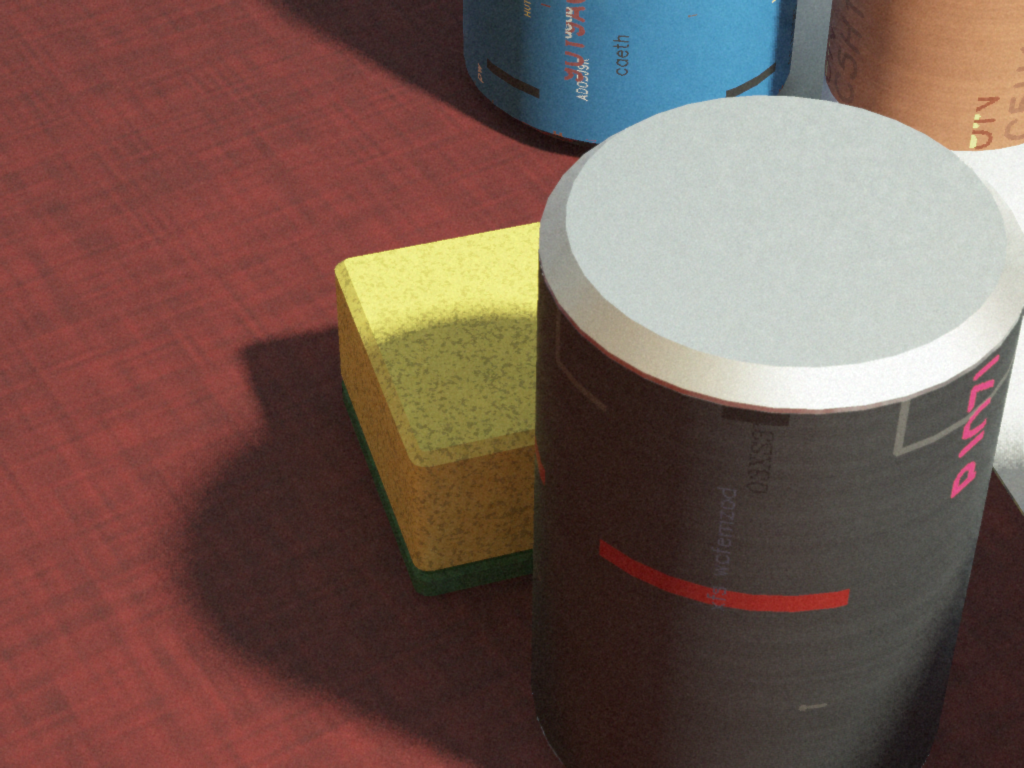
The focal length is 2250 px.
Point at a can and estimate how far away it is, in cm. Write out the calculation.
Position in the image: (763, 435)
Endpoints: (535, 429), (998, 437)
Span in pixels = sqrt((998 - 535)^2 + (437 - 429)^2) = 463 px
Physical span: about 7.1 cm
Depth = focal length * physical span / span in pixels = 2250 * 7.1 / 463 = 34.5 cm
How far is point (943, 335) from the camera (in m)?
0.319
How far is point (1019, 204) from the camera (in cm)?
52.0
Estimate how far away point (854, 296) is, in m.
0.325
